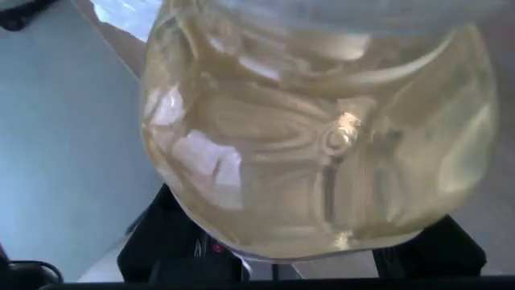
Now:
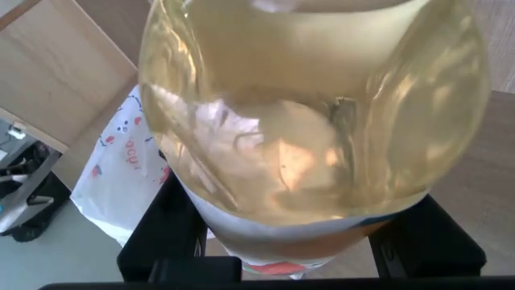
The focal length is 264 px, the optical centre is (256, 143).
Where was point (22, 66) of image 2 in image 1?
out of view
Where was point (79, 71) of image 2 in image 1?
out of view
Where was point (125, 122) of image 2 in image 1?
out of view
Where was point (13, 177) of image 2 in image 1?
out of view
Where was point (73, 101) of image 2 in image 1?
out of view
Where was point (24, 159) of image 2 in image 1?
out of view
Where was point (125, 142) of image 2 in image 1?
out of view
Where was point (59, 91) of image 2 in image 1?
out of view
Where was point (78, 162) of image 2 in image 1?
out of view
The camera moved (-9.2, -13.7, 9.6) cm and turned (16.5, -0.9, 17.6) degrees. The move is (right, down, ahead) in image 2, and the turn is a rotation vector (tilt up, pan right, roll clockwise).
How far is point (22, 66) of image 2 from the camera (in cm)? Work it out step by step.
Match in image 1: out of view, so can't triangulate
Depth ≈ 55.0 cm
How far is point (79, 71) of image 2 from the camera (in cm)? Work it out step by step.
Match in image 1: out of view, so can't triangulate
Depth ≈ 62.3 cm
